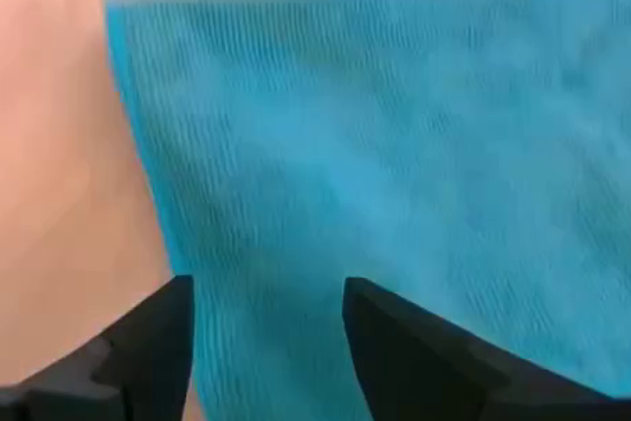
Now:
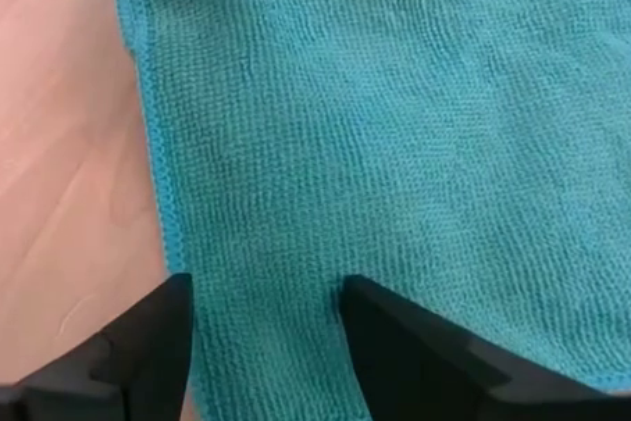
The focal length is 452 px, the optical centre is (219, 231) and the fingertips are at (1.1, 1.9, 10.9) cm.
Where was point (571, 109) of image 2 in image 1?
[513, 159]
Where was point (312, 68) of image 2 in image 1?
[284, 130]
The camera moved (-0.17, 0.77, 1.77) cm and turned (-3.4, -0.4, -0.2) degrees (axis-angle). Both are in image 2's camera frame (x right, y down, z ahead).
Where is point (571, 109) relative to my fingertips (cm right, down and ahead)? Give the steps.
Match in image 1: (513, 159)
Lens distortion: small
With the camera's turn undone = (513, 159) rotated by (3.4, 0.4, 0.2) degrees = (521, 132)
Parallax in x = 521 − 571 = -50 px
Pixels from centre = 521 − 219 = 302 px
Depth = (focal length × move right − pixels from centre × move ahead) ÷ parallax = (452 × (-0.17) − 302 × 1.77) ÷ (-50) = (-76.84 − 534.54) ÷ (-50) = -611.38 ÷ (-50) = 12.2 cm
Right of the camera = (x − centre x) × depth ÷ focal length = (571 − 219) × 12.2 ÷ 452 = 9.5 cm
Down from the camera = (y − centre y) × depth ÷ focal length = (109 − 231) × 12.2 ÷ 452 = -3.3 cm
From the fingertips = (right, down, depth) − fingertips = (9.5, -3.3, 12.2) − (1.1, 1.9, 10.9) = (8.4, -5.2, 1.3) cm
Between the fingers? no
